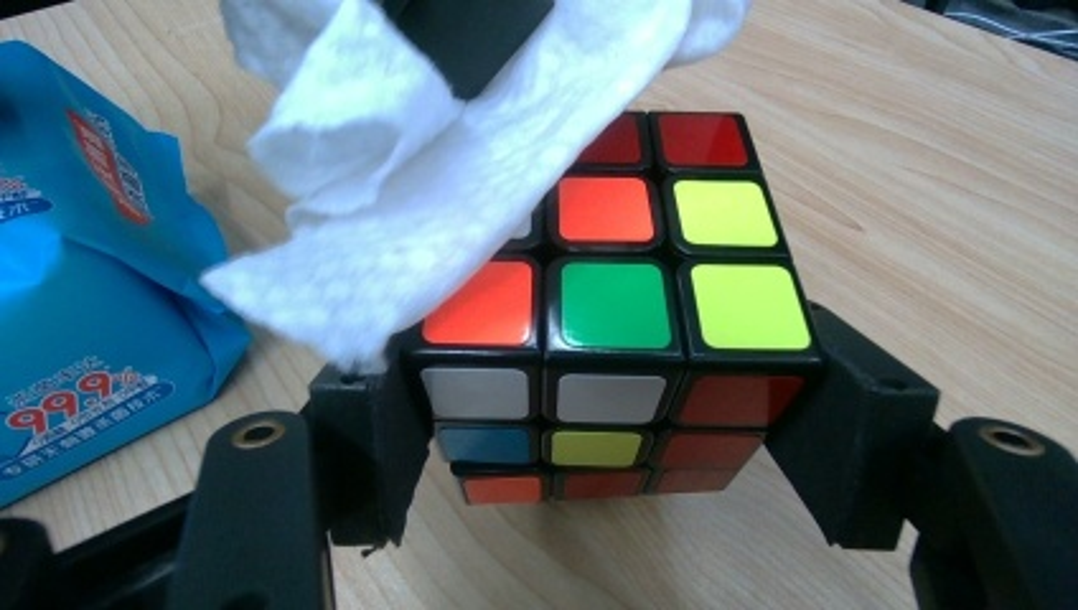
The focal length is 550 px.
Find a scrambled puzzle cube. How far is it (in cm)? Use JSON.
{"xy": [611, 362], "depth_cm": 6.6}
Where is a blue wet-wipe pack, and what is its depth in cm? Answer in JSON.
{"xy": [125, 344], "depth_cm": 13.4}
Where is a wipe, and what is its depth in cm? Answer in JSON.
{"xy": [402, 222], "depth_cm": 7.2}
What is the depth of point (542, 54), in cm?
8.1
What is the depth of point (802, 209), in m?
0.212
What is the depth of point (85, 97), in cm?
17.5
